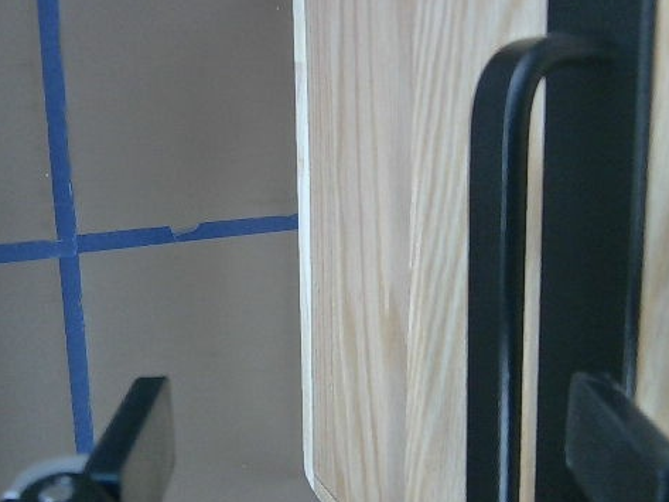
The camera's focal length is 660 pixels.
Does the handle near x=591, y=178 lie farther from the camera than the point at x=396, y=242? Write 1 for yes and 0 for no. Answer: 0
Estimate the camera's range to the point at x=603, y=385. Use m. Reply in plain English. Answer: The distance from the camera to the point at x=603, y=385 is 0.137 m.
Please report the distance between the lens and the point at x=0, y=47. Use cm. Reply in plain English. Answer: The estimated depth of the point at x=0, y=47 from the camera is 30.9 cm.
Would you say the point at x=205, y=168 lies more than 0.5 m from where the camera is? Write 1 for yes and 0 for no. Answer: 0
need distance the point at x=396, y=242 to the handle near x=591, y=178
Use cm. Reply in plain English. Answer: The handle near x=591, y=178 lies at a distance from the point at x=396, y=242 of about 13.4 cm.
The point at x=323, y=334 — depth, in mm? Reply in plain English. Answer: The point at x=323, y=334 is at a depth of 385 mm.
